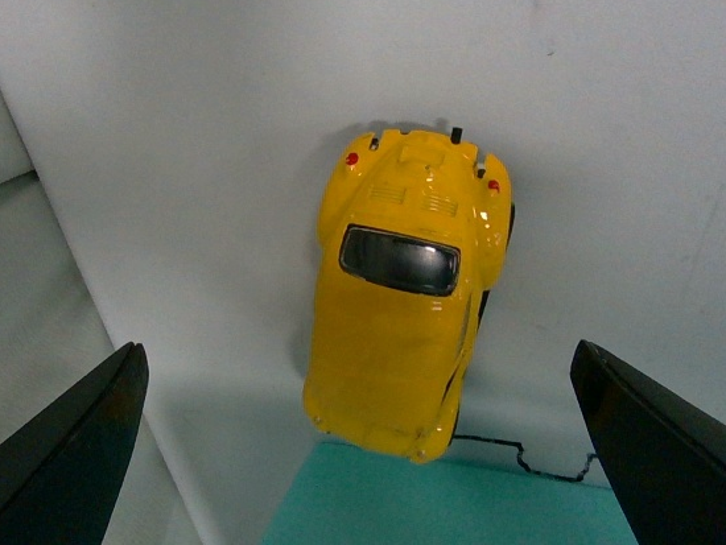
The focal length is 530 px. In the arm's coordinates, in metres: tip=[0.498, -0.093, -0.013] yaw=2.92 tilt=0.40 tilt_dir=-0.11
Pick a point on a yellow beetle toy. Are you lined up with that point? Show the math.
Yellow beetle toy: pixel (409, 294)
Spot straight below the gripper: (379, 285)
Gap right in the image ≈ 0.007 m
Gap up in the image ≈ 0.001 m
Image right, in the arm's axes = (cos(yaw), sin(yaw)) = (cos(2.92), sin(2.92)) = (-0.976, 0.220)
Image up, in the arm's axes = (-sin(yaw), cos(yaw)) = (-0.220, -0.976)
Move = gap right × image right + gap up × image up = 0.007 × (-0.976, 0.220) + 0.001 × (-0.220, -0.976) = (-0.007, 0.001) m
New position = tip + move = (0.498, -0.093) + (-0.007, 0.001) = (0.491, -0.092) m
Distance to move = √((-0.007)² + 0.001²) = 0.007 m
Lined up (within 0.02 m)? 0.007 < 0.02, so yes
